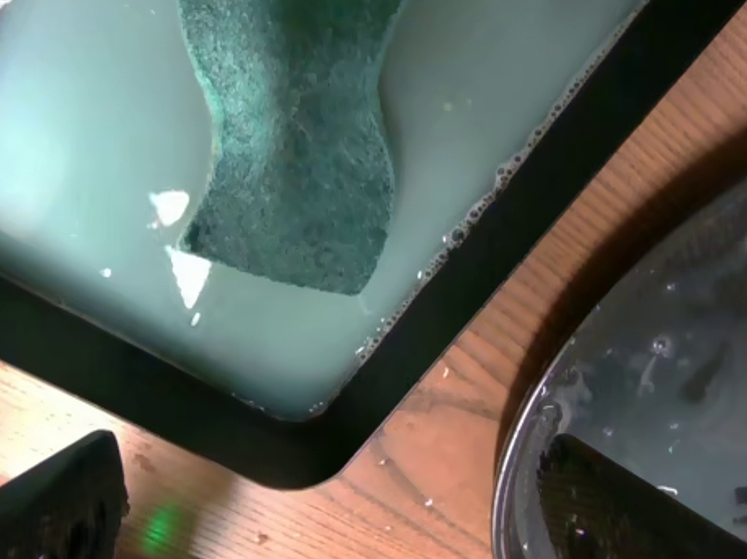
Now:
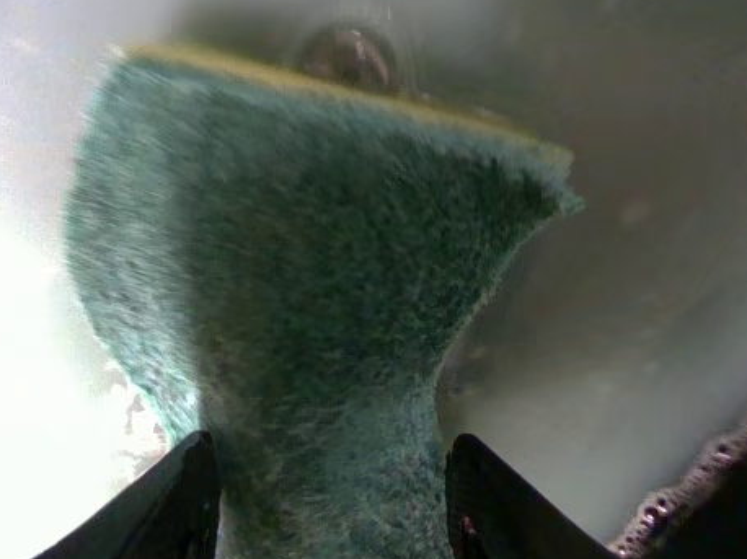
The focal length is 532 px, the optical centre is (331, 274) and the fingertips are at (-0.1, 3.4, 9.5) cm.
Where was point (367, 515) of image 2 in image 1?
[342, 150]
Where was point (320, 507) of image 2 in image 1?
[319, 134]
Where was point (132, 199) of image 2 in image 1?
out of view
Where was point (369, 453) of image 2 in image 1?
[342, 109]
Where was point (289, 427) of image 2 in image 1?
[305, 74]
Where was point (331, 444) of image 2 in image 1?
[324, 94]
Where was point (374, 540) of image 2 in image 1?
[346, 166]
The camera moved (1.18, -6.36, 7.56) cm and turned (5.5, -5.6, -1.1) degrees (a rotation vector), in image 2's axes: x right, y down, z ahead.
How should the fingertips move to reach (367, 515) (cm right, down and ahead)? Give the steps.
Same point in image 1: (342, 150)
Lens distortion: small
Corrected for the turn = (342, 150) rotated by (-5.5, 5.6, 1.1) degrees = (396, 203)
Parallax in y = 203 − 515 = -312 px
Pixels from centre = 203 − 274 = -71 px
Depth = (focal length × move down − pixels from centre × move ahead) / parallax = (532 × (-6.36) − (-71) × 7.56) / (-312) = (-3383.52 − (-536.76)) / (-312) = -2846.76 / (-312) = 9.1 cm
Right of the camera = (x − centre x) × depth / focal length = (367 − 331) × 9.1 / 532 = 0.6 cm
Down from the camera = (y − centre y) × depth / focal length = (515 − 274) × 9.1 / 532 = 4.1 cm
Offset = (right, down, depth) − fingertips = (0.6, 4.1, 9.1) − (-0.1, 3.4, 9.5) = (0.7, 0.7, -0.4) cm
Would the fingertips close on that exact spot? yes
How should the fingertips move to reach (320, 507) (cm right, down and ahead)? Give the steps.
Same point in image 1: (319, 134)
Lens distortion: small
Corrected for the turn = (319, 134) rotated by (-5.5, 5.6, 1.1) degrees = (373, 187)
Parallax in y = 187 − 507 = -320 px
Pixels from centre = 187 − 274 = -87 px
Depth = (focal length × move down − pixels from centre × move ahead) / parallax = (532 × (-6.36) − (-87) × 7.56) / (-320) = (-3383.52 − (-657.72)) / (-320) = -2725.8 / (-320) = 8.5 cm
Right of the camera = (x − centre x) × depth / focal length = (320 − 331) × 8.5 / 532 = -0.2 cm
Down from the camera = (y − centre y) × depth / focal length = (507 − 274) × 8.5 / 532 = 3.7 cm
Offset = (right, down, depth) − fingertips = (-0.2, 3.7, 8.5) − (-0.1, 3.4, 9.5) = (-0.1, 0.3, -1.0) cm
Would the fingertips close on that exact spot? yes
